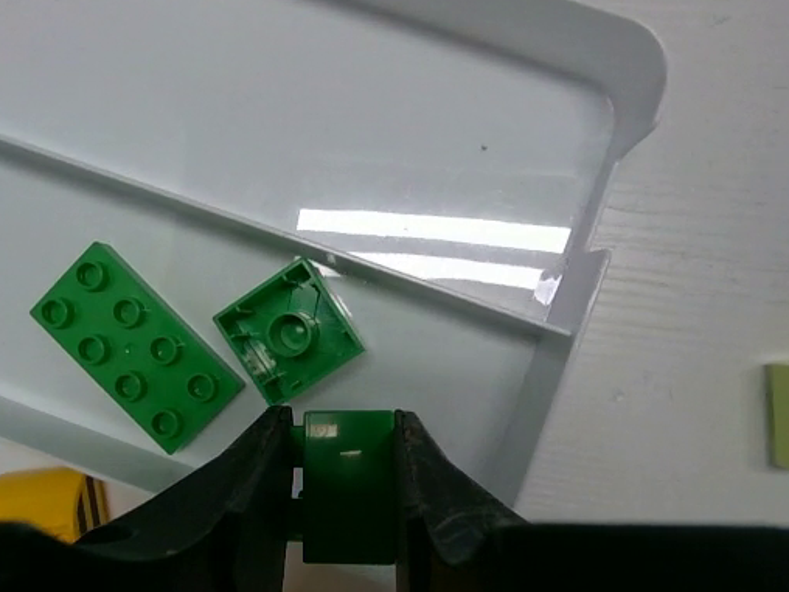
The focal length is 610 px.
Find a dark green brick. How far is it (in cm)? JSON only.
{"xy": [347, 497], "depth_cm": 13.3}
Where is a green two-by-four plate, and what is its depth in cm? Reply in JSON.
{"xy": [137, 345], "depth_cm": 18.8}
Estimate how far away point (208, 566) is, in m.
0.068
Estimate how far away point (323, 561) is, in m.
0.132
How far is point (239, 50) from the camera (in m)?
0.193
